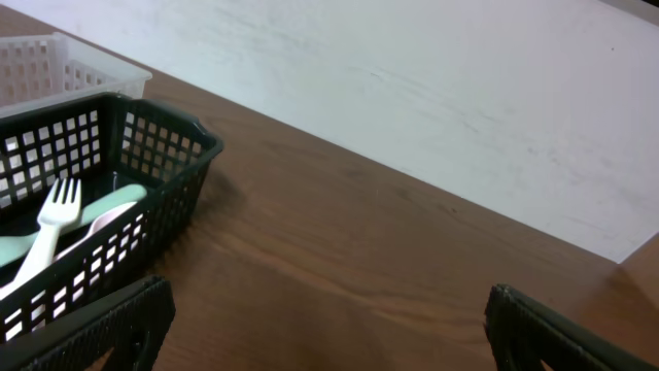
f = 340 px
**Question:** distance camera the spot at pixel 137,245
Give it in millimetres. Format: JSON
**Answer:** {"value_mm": 249}

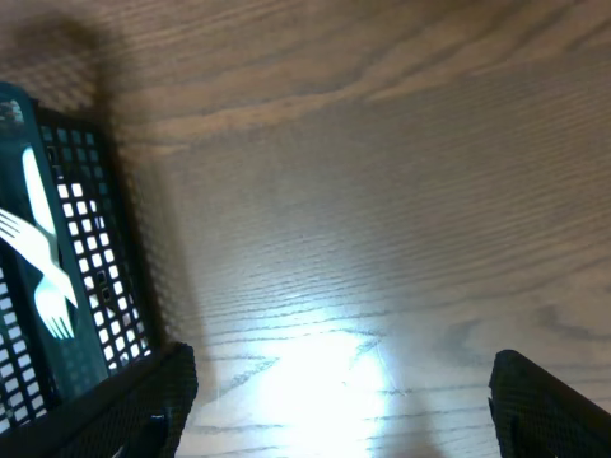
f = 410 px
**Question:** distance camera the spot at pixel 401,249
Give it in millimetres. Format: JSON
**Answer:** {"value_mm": 312}

